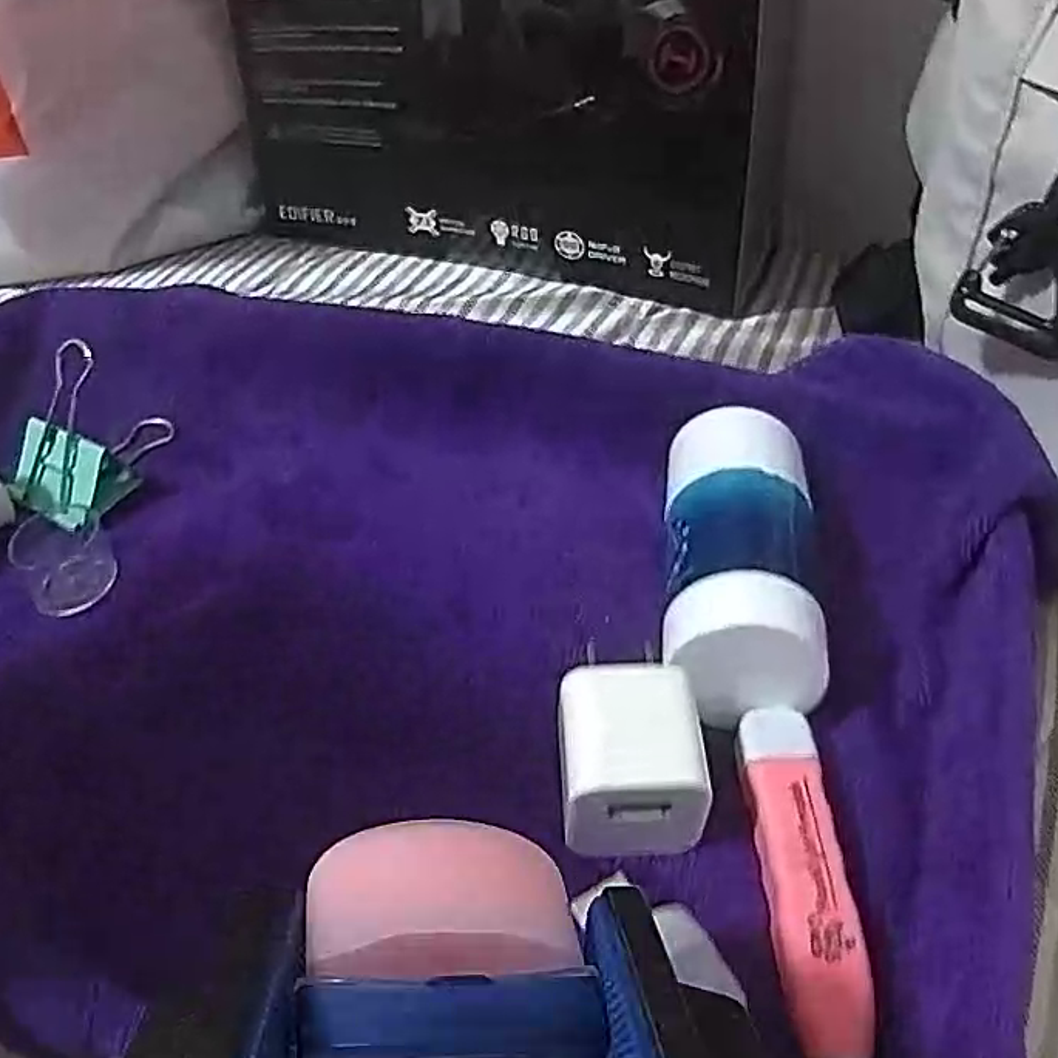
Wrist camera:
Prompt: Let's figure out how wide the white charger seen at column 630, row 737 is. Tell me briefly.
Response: Close to 27 mm.

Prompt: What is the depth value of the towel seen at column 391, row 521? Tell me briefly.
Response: The towel seen at column 391, row 521 sits about 255 mm away.

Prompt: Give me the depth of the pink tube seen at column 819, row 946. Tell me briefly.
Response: It's about 158 mm away.

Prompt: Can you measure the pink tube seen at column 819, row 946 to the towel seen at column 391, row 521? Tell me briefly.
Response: Around 156 mm.

